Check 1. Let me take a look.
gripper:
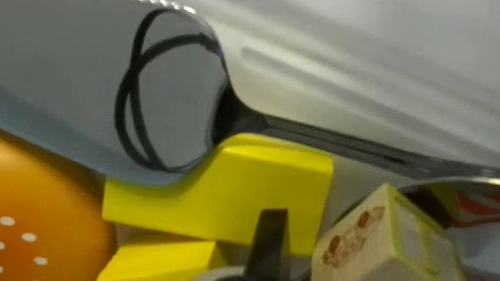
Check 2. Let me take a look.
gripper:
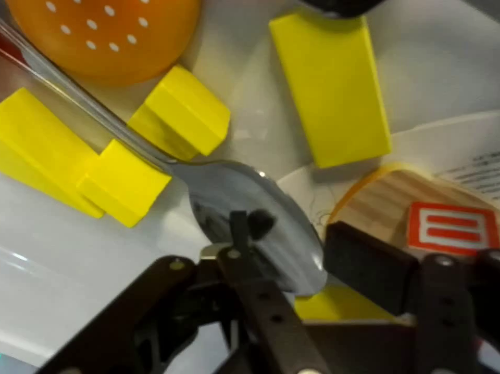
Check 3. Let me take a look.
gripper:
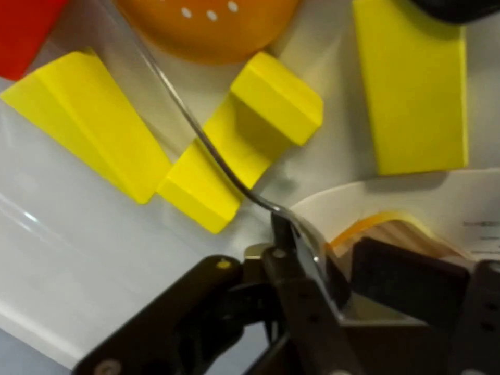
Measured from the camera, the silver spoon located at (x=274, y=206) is one hundred sixty-four millimetres away.
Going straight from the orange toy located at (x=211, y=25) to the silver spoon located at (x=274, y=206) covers seventy-six millimetres.
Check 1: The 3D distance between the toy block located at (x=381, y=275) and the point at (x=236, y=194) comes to forty-eight millimetres.
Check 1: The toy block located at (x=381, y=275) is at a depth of one hundred forty-eight millimetres.
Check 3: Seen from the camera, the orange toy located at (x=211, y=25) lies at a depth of one hundred twenty-six millimetres.
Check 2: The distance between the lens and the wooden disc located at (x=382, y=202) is one hundred seventy millimetres.
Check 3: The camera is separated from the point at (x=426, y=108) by one hundred twenty-four millimetres.
